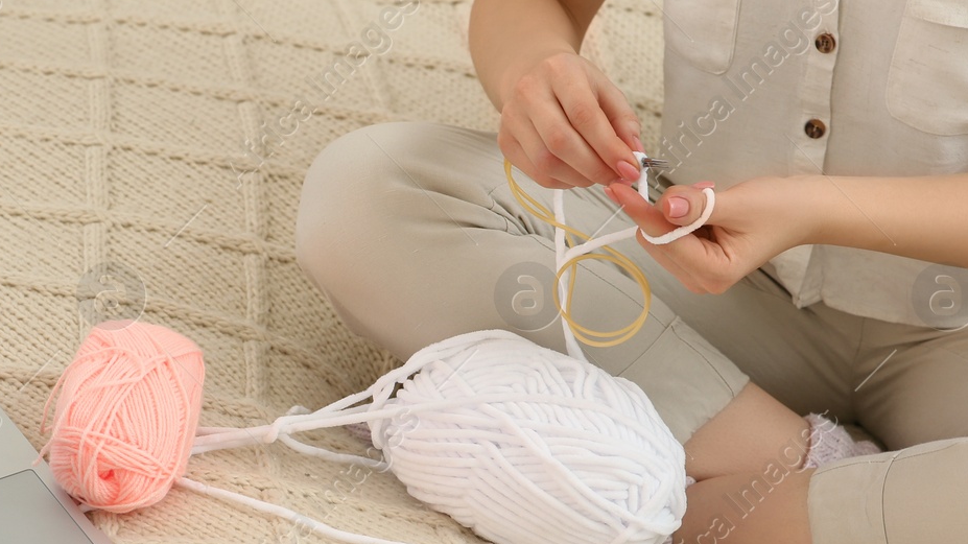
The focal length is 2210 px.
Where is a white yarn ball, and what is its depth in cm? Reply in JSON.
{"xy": [534, 449], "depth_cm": 121.1}
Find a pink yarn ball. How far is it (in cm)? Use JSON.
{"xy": [125, 416], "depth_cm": 119.0}
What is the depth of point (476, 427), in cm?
123.5
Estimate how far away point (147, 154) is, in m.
1.434
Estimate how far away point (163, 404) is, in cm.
120.4
